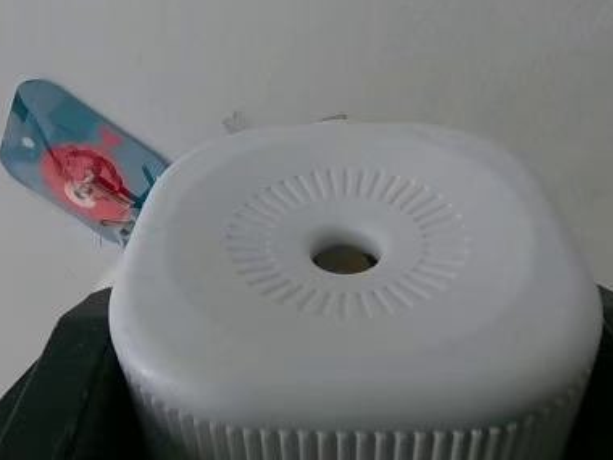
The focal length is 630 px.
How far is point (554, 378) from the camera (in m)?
0.06
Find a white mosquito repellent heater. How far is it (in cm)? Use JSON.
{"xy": [354, 315], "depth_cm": 6.8}
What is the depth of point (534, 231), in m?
0.07
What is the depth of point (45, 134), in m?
0.28
